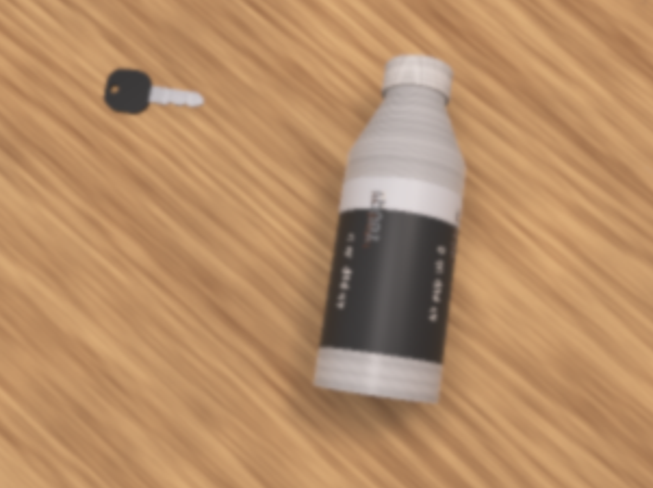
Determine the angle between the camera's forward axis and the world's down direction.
About 10°
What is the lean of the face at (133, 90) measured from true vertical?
About 90°
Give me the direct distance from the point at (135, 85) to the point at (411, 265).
About 0.16 m
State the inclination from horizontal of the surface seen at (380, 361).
About 3°
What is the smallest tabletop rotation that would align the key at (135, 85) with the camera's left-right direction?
About 9°
